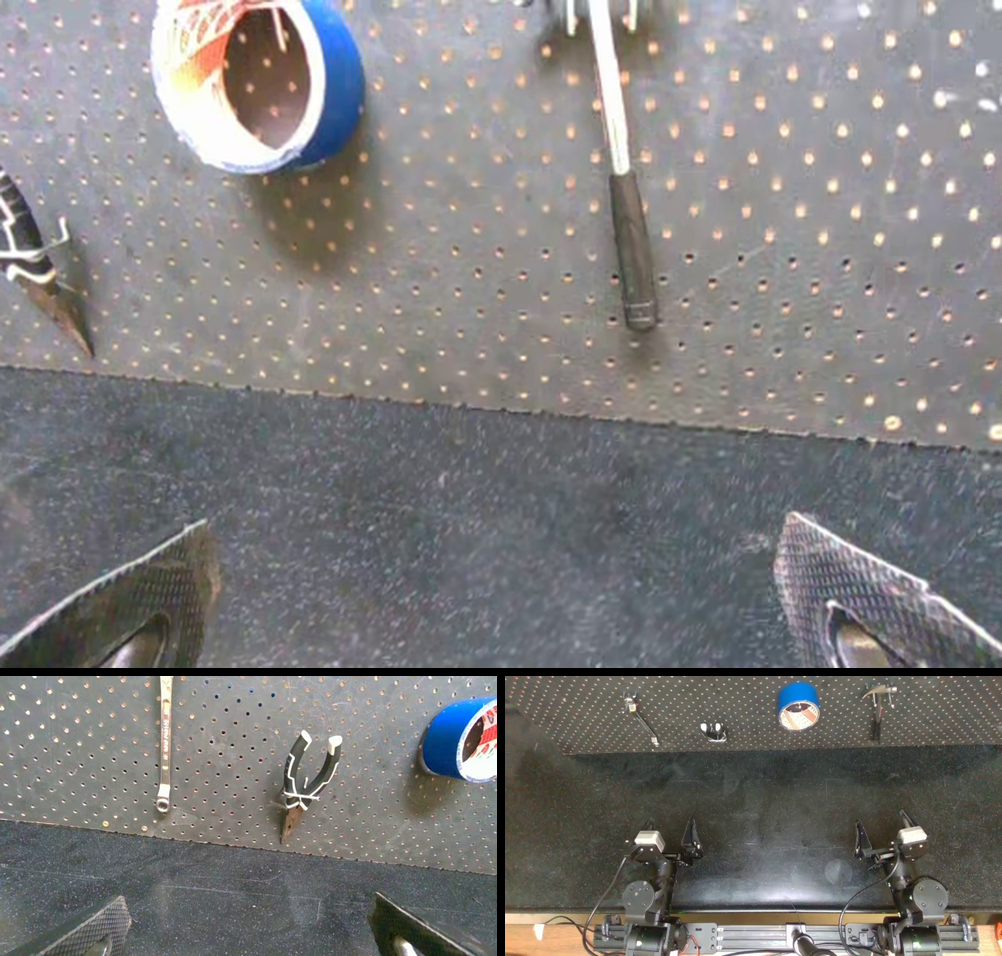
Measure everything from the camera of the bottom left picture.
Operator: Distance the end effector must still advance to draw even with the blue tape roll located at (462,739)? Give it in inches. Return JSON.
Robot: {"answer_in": 9.4}
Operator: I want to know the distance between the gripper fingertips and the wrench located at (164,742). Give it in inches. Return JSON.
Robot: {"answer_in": 10.2}
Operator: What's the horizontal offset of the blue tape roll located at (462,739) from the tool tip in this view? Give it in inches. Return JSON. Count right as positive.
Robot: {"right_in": 9.2}
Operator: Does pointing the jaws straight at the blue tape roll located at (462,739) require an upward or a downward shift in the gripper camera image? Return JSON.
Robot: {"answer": "up"}
